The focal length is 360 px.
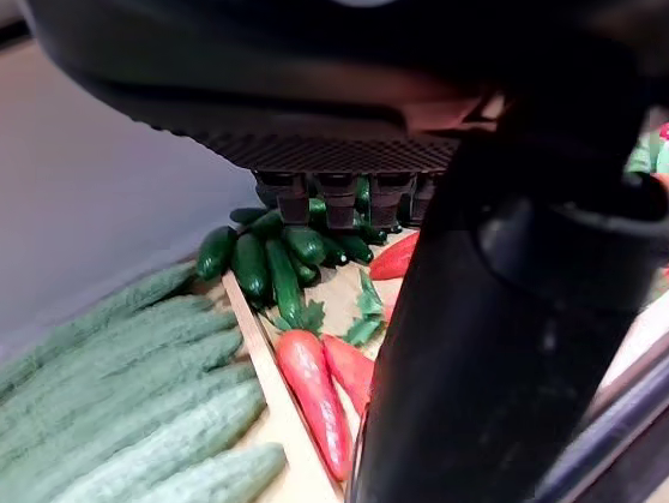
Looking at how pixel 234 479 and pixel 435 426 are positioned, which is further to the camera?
pixel 234 479

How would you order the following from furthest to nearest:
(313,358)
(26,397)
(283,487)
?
(26,397) > (313,358) > (283,487)

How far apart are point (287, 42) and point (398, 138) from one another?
26 mm

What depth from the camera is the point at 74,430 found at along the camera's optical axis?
32.8cm

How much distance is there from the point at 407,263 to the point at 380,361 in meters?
0.325

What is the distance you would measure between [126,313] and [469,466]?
53.2cm

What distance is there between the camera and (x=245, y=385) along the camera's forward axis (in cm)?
29.3

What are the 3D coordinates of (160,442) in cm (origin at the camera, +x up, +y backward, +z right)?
(-13.4, -26.2, -12.2)

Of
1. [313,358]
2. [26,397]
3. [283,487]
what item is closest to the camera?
[283,487]

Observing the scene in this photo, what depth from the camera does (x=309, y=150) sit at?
0.255 ft

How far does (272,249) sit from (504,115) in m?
0.436

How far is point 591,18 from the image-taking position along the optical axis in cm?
4.0

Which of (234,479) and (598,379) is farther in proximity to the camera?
(234,479)

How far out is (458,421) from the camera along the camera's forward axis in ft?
0.201

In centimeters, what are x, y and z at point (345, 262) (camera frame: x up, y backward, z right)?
(-1.4, -46.0, 1.4)

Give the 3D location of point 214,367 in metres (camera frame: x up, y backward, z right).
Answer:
(-0.106, -0.337, -0.109)

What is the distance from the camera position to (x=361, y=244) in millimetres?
467

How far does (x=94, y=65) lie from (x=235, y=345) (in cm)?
32.5

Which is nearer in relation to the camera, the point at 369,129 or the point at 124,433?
the point at 369,129

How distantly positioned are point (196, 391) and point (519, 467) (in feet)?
0.973

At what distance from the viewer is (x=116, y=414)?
320 mm

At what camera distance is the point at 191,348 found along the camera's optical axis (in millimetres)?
348

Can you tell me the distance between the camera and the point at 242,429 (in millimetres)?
266
